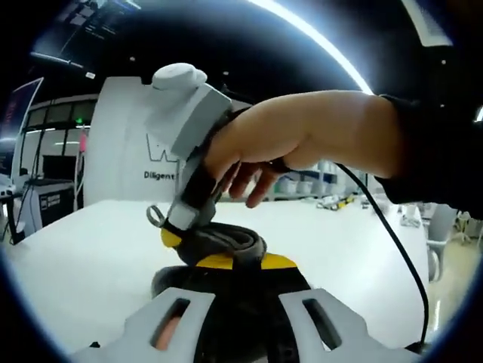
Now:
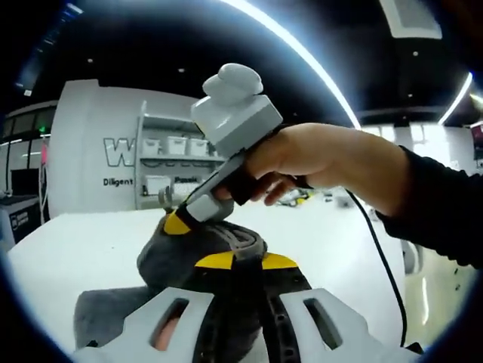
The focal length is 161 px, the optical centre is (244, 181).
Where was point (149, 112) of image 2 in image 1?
hidden
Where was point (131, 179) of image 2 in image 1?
[173, 174]
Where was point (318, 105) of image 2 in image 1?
hidden
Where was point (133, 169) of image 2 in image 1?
[175, 165]
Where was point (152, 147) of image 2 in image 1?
hidden
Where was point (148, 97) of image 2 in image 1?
hidden
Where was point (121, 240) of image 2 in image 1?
hidden
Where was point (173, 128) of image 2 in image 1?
hidden
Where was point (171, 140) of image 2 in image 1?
hidden
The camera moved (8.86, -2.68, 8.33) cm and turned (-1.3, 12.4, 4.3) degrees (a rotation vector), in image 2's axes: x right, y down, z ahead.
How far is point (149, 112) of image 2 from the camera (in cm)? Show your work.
In image 1: hidden, so can't triangulate
Depth ≈ 225.9 cm
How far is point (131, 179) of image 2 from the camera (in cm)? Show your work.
In image 1: (173, 174)
Lens distortion: too large to triangulate
Depth ≈ 209.4 cm
